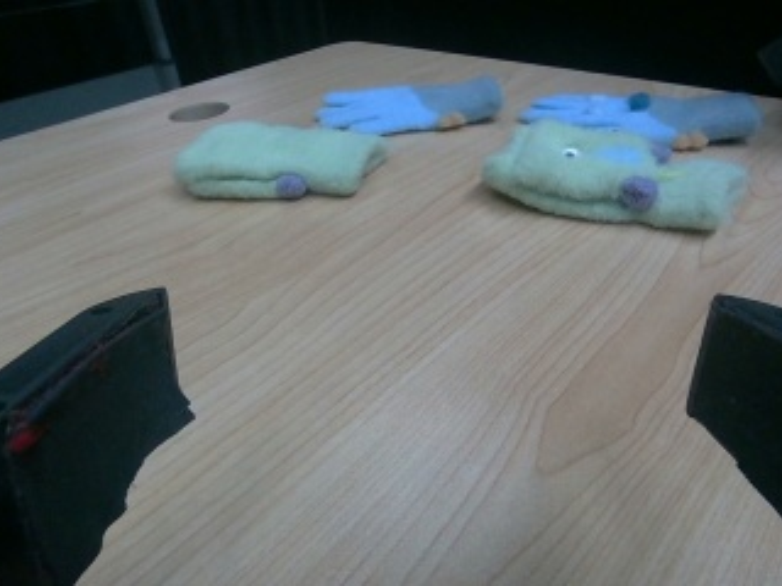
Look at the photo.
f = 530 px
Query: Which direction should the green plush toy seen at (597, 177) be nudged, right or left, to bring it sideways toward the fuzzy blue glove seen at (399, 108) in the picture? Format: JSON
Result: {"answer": "left"}
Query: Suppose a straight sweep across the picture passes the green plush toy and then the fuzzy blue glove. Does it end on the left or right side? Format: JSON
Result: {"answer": "left"}
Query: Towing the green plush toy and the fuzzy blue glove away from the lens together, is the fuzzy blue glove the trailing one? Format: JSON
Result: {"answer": "no"}
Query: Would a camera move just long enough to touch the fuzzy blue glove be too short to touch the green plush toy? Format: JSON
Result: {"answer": "no"}
